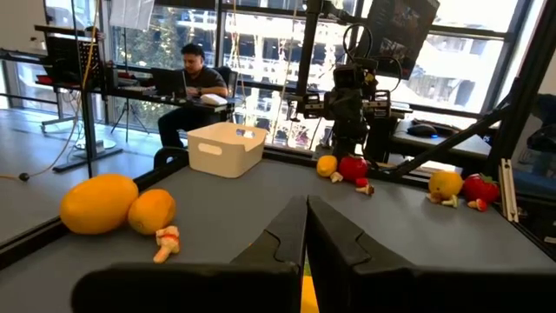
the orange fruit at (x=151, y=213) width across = 6.5 centimeters
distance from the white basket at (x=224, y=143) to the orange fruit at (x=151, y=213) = 23.8 centimeters
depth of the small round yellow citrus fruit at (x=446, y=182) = 64.0 centimeters
